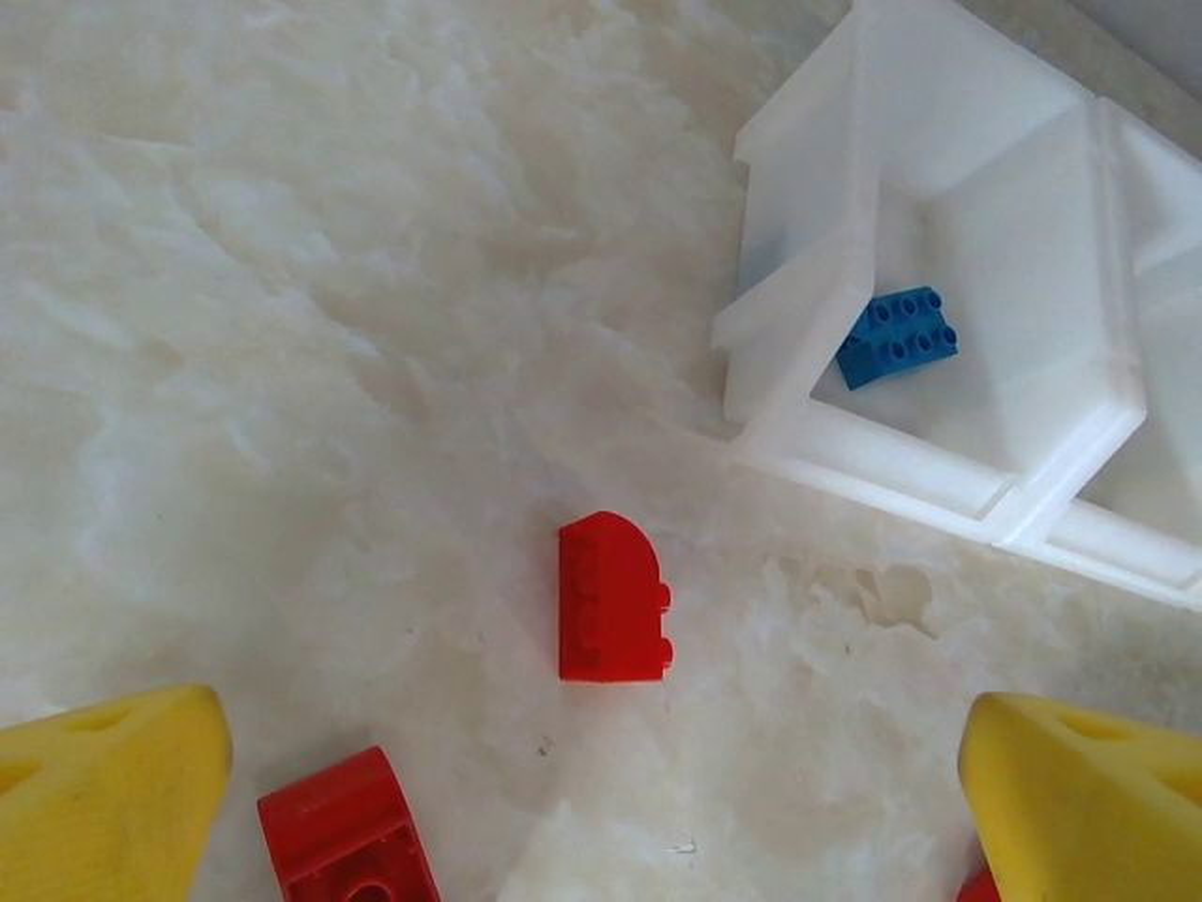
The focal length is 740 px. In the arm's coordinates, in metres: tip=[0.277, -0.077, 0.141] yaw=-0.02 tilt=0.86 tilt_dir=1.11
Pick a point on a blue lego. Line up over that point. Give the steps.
Blue lego: pixel (904, 333)
Spot straight below the gripper: (387, 705)
Gap right in the image ~ 0.186 m
Gap up in the image ~ 0.142 m
Image right, in the arm's axes = (cos(yaw), sin(yaw)) = (cos(-0.02), sin(-0.02)) = (1.000, -0.020)
Image up, in the arm's axes = (-sin(yaw), cos(yaw)) = (0.020, 1.000)
Move = gap right * image right + gap up * image up = 0.186 * (1.000, -0.020) + 0.142 * (0.020, 1.000) = (0.189, 0.138) m
Target = tip + move = (0.277, -0.077) + (0.189, 0.138) = (0.466, 0.061) m
Length of the move = sqrt(0.189**2 + 0.138**2) = 0.234 m
Lined up to begin with (within 0.02 m)? 0.234 >= 0.02, so no
